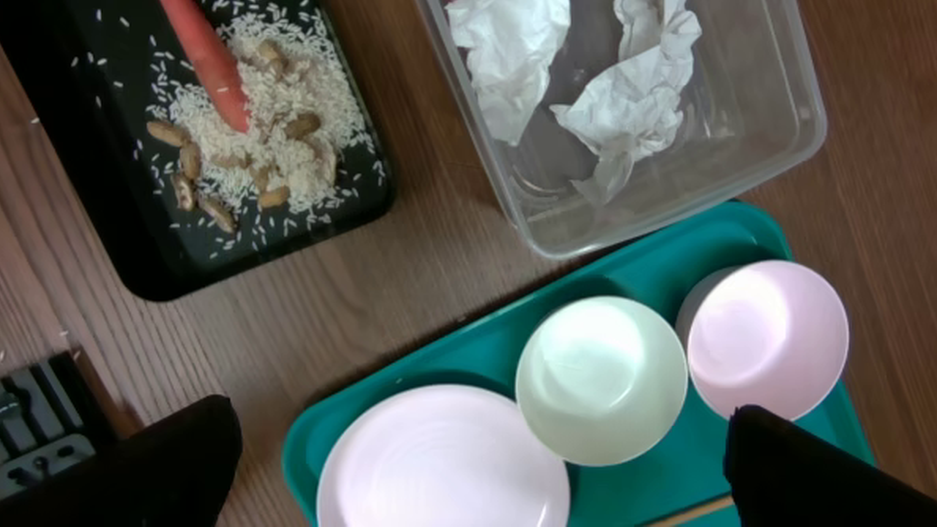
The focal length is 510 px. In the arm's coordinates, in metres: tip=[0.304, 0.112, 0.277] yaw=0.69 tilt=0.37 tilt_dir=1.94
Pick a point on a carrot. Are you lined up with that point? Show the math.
Carrot: at (210, 59)
Spot straight below the gripper: (438, 249)
Error right in the image ≈ -0.145 m
Error up in the image ≈ 0.125 m
Image right, in the arm's axes = (cos(yaw), sin(yaw)) = (cos(0.69), sin(0.69)) = (0.771, 0.637)
Image up, in the arm's axes = (-sin(yaw), cos(yaw)) = (-0.637, 0.771)
Move = error right × image right + error up × image up = -0.145 × (0.771, 0.637) + 0.125 × (-0.637, 0.771) = (-0.191, 0.004) m
Target = tip + move = (0.304, 0.112) + (-0.191, 0.004) = (0.113, 0.116) m
Length of the move = √((-0.191)² + 0.004²) = 0.191 m
Lined up (within 0.02 m)? 0.191 ≥ 0.02, so no
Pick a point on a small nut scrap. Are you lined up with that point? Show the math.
Small nut scrap: at (210, 205)
Spot straight below the gripper: (438, 249)
Error right in the image ≈ -0.157 m
Error up in the image ≈ 0.031 m
Image right, in the arm's axes = (cos(yaw), sin(yaw)) = (cos(0.69), sin(0.69)) = (0.771, 0.637)
Image up, in the arm's axes = (-sin(yaw), cos(yaw)) = (-0.637, 0.771)
Move = error right × image right + error up × image up = -0.157 × (0.771, 0.637) + 0.031 × (-0.637, 0.771) = (-0.141, -0.076) m
Target = tip + move = (0.304, 0.112) + (-0.141, -0.076) = (0.163, 0.036) m
Length of the move = √((-0.141)² + (-0.076)²) = 0.160 m
Lined up (within 0.02 m)? 0.160 ≥ 0.02, so no
